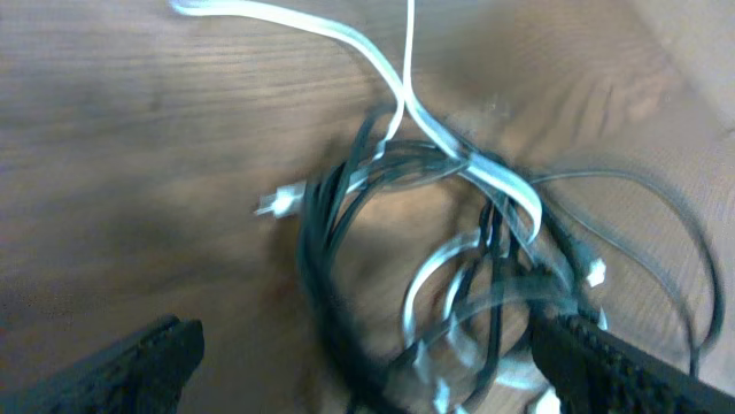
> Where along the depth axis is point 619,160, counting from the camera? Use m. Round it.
0.32 m
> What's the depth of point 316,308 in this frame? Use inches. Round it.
6 in
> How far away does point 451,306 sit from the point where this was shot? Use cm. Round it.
17 cm
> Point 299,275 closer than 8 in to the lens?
yep
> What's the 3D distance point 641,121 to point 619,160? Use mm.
108 mm
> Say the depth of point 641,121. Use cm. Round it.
39 cm
